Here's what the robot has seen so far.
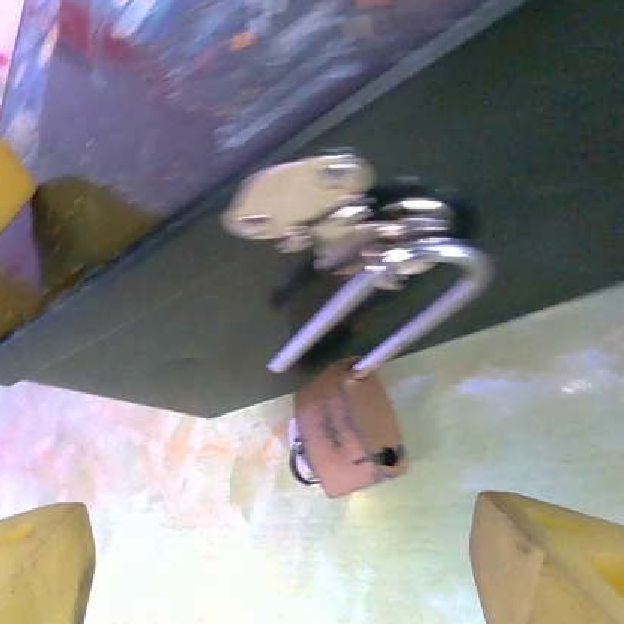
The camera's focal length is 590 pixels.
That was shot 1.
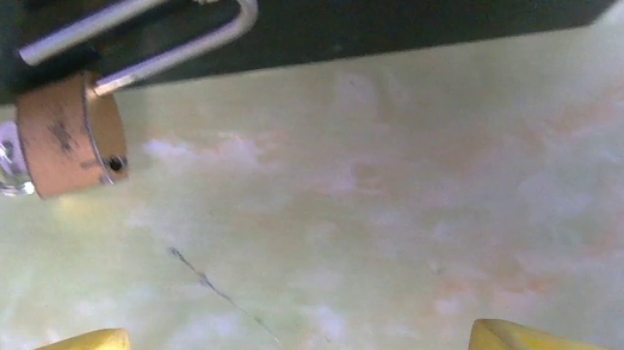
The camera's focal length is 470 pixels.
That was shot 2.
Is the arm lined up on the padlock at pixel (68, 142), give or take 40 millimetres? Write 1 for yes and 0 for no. 0
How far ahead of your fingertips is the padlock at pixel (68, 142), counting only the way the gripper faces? 39 millimetres
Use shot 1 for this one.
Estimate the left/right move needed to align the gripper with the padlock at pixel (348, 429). 17 millimetres right
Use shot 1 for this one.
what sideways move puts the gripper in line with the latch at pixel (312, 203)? 4 millimetres right
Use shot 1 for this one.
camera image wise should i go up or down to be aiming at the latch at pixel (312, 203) up
